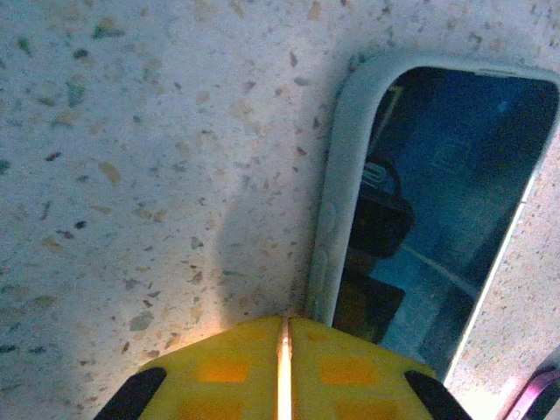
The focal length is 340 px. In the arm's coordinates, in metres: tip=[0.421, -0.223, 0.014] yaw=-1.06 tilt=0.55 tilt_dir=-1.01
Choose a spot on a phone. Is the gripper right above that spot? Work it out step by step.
Phone: at (437, 211)
Going straight down, the gripper lands at: (282, 331)
Error right in the picture ~ 0.051 m
Error up in the picture ~ 0.026 m
Picture right, in the arm's axes = (cos(yaw), sin(yaw)) = (cos(-1.06), sin(-1.06)) = (0.489, -0.872)
Picture up, in the arm's axes = (-sin(yaw), cos(yaw)) = (0.872, 0.489)
Move = error right * picture right + error up * picture up = 0.051 * (0.489, -0.872) + 0.026 * (0.872, 0.489) = (0.048, -0.032) m
Target = tip + move = (0.421, -0.223) + (0.048, -0.032) = (0.469, -0.255) m
Distance to move = sqrt(0.048**2 + (-0.032)**2) = 0.058 m
Lined up (within 0.02 m)? 0.058 >= 0.02, so no
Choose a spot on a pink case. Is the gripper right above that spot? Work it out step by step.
Pink case: at (542, 396)
Going straight down, the gripper lands at: (282, 331)
Error right in the picture ~ 0.219 m
Error up in the picture ~ -0.169 m
Picture right, in the arm's axes = (cos(yaw), sin(yaw)) = (cos(-1.06), sin(-1.06)) = (0.489, -0.872)
Picture up, in the arm's axes = (-sin(yaw), cos(yaw)) = (0.872, 0.489)
Move = error right * picture right + error up * picture up = 0.219 * (0.489, -0.872) + (-0.169) * (0.872, 0.489) = (-0.040, -0.274) m
Target = tip + move = (0.421, -0.223) + (-0.040, -0.274) = (0.381, -0.497) m
Distance to move = sqrt((-0.040)**2 + (-0.274)**2) = 0.277 m
Lined up (within 0.02 m)? 0.277 >= 0.02, so no
